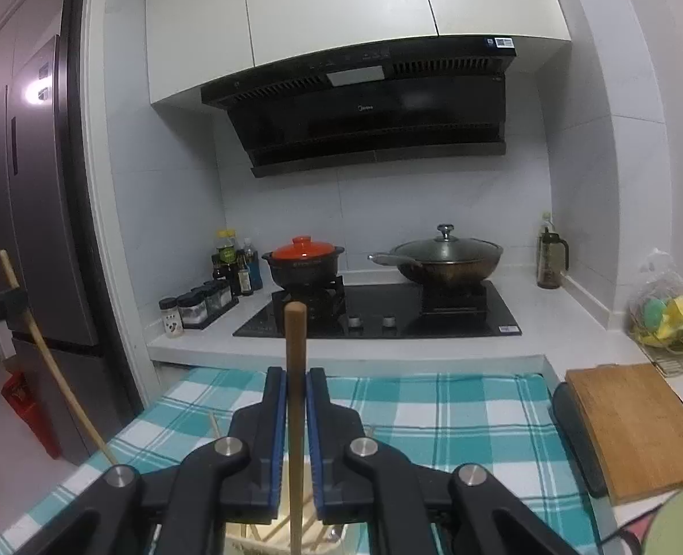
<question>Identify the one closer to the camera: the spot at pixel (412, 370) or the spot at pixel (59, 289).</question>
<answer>I'd say the spot at pixel (412, 370).</answer>
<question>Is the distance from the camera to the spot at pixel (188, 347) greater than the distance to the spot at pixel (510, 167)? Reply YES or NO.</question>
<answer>NO.</answer>
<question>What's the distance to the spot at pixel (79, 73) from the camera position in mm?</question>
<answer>Depth: 636 mm.</answer>
